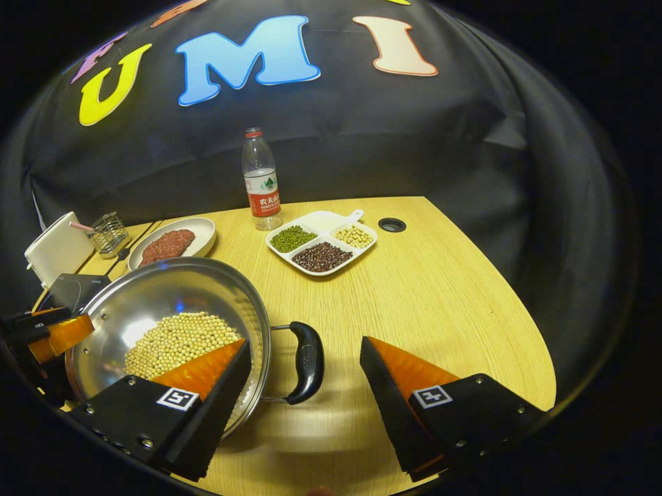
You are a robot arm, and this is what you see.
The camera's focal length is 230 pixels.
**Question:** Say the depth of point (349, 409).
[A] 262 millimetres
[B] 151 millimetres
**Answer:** B

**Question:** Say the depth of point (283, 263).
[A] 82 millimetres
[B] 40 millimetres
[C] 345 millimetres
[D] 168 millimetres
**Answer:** C

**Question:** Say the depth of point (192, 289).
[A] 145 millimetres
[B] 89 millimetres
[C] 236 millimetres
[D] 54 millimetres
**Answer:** C

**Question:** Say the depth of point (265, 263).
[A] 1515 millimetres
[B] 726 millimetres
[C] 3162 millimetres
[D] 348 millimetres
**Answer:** D

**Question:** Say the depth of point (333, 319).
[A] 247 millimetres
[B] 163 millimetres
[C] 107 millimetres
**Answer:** A

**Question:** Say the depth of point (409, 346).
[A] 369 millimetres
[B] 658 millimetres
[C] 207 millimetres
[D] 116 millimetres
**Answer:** C

